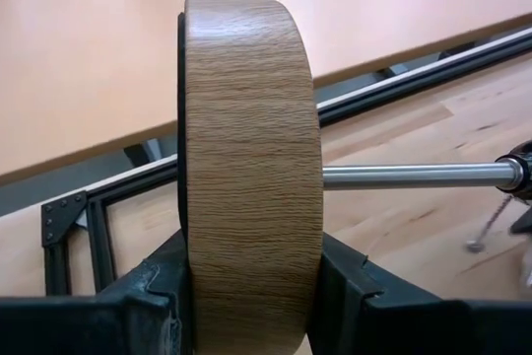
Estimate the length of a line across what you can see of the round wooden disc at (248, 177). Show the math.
Real size ≈ 3.4 cm
Endpoints: (186, 178), (321, 176)
Size in the image = sqrt((321 - 186)^2 + (178 - 176)^2) = 135 px
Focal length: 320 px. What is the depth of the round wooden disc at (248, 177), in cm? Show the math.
Depth = focal length * real size / size in the image = 320 * 3.4 / 135 = 8.1 cm
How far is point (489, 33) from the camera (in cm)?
54.1
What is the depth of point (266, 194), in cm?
8.0
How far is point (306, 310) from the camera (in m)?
0.083
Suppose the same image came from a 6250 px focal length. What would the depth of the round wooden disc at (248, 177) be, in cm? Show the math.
Depth = focal length * real size / size in the image = 6250 * 3.4 / 135 = 157.4 cm
